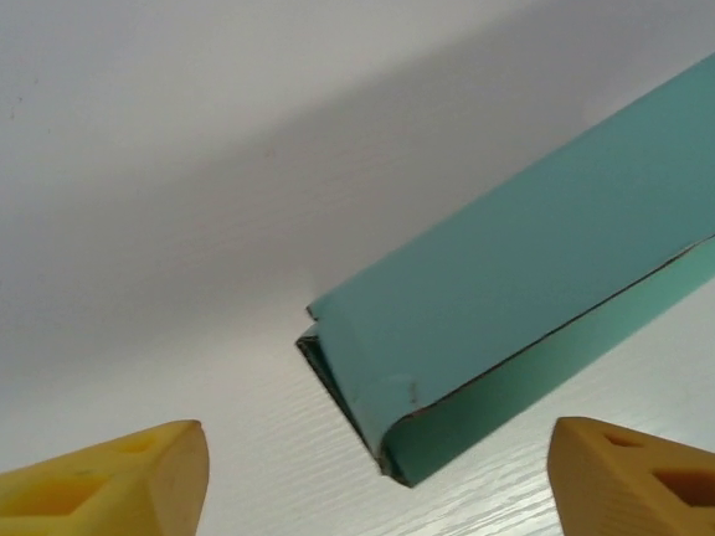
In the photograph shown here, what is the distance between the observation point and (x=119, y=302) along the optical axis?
211 millimetres

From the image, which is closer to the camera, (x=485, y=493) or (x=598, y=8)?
(x=485, y=493)

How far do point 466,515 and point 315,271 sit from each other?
0.397ft

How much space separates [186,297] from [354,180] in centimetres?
8.9

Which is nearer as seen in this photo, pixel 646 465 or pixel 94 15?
pixel 646 465

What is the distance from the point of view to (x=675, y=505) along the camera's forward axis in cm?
6.1

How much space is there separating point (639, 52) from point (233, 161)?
196mm

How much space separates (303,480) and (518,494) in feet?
0.298

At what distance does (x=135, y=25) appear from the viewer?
0.220 meters

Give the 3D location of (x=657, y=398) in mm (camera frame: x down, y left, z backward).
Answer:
(57, -131, -208)

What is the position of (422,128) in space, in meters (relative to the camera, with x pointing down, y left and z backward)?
(-0.063, -0.030, -0.220)

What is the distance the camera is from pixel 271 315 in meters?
0.212

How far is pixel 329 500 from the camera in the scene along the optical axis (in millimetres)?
203

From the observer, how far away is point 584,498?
7.9cm

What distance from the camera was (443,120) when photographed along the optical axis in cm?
22.0

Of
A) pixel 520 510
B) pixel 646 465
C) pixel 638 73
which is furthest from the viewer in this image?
pixel 638 73

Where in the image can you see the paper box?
(534, 264)

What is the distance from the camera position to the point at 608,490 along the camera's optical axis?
0.234 ft
